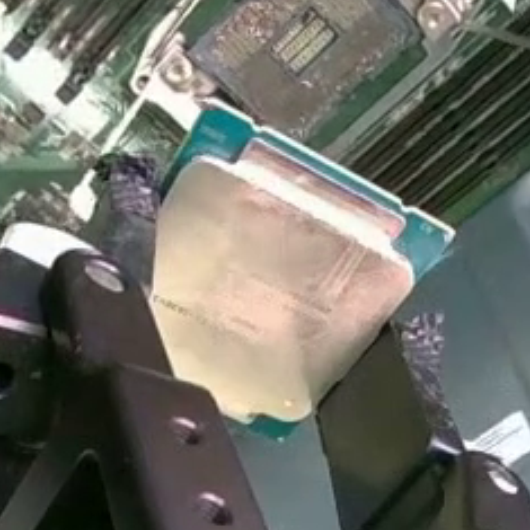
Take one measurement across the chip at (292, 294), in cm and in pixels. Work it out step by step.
Actual size ≈ 4.2 cm
Edge pixels: (156, 218), (372, 339)
Size in pixels = √((372 - 156)² + (339 - 218)²) = 248 px
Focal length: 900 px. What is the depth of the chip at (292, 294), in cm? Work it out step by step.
Distance from the camera = focal length · actual size / size in pixels = 900 · 4.2 / 248 = 15.2 cm
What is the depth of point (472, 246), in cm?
31.8
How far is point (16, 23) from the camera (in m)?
0.28
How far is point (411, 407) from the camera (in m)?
0.14
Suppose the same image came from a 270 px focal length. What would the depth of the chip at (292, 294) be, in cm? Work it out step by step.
Distance from the camera = focal length · actual size / size in pixels = 270 · 4.2 / 248 = 4.6 cm
